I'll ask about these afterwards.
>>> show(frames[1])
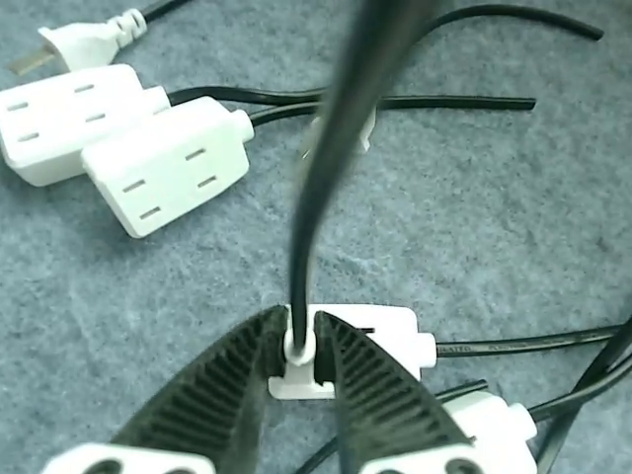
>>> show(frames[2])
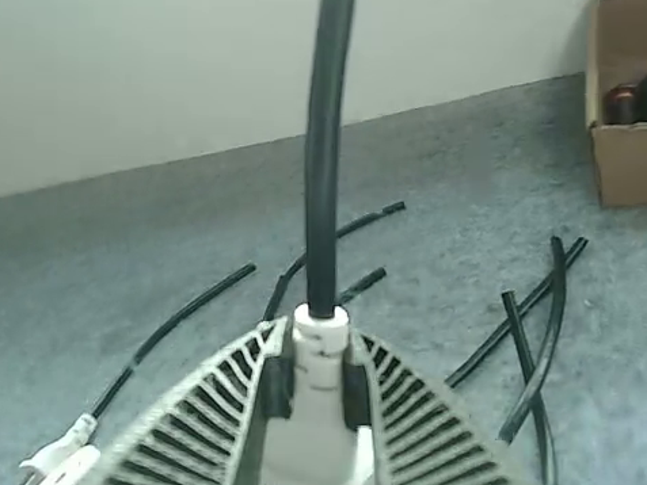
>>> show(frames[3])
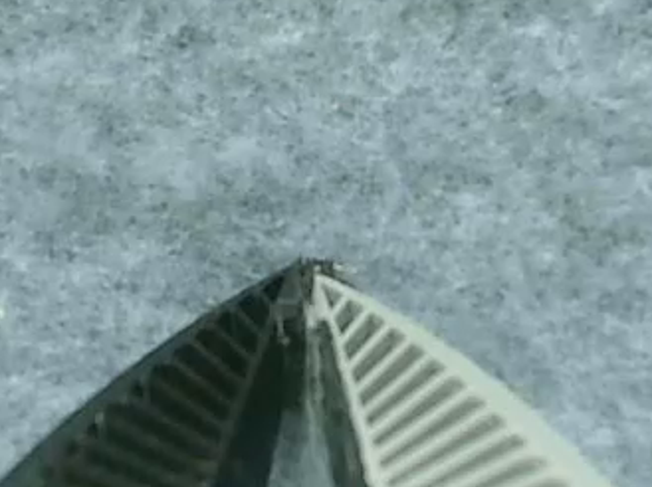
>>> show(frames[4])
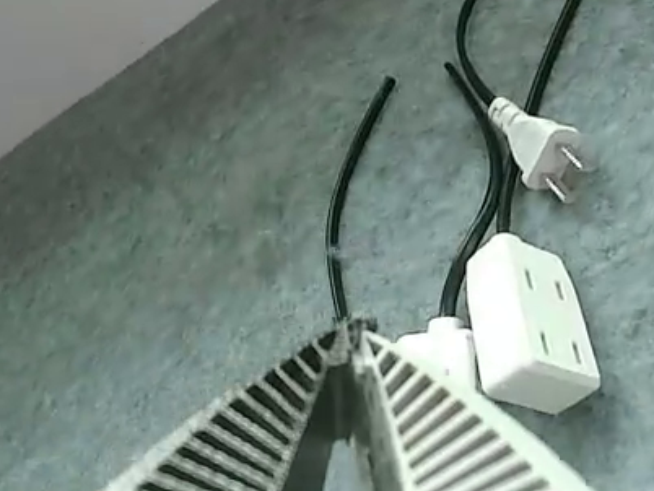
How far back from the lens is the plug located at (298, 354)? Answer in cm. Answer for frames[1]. 12.1 centimetres
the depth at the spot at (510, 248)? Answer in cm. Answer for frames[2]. 30.9 centimetres
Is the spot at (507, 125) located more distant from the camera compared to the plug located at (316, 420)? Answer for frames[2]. yes
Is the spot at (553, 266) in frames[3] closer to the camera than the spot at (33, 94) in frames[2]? yes
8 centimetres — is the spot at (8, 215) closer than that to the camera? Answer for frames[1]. no
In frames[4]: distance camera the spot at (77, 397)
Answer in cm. 33.7 centimetres
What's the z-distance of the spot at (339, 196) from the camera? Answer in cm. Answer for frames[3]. 11.8 centimetres
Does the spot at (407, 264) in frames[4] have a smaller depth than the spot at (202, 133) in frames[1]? no
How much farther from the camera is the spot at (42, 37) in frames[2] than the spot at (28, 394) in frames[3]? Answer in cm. 36.6 centimetres
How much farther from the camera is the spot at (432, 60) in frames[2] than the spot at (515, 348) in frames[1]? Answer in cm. 26.1 centimetres
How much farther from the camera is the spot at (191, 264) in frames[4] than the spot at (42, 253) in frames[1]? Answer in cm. 18.4 centimetres
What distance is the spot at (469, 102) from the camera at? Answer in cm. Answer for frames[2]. 43.8 centimetres
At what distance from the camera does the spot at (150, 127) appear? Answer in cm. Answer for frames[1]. 14.5 centimetres
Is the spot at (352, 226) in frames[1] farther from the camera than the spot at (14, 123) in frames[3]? yes
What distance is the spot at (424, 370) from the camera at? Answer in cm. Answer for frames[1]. 16.2 centimetres
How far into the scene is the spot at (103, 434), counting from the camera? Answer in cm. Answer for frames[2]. 31.9 centimetres
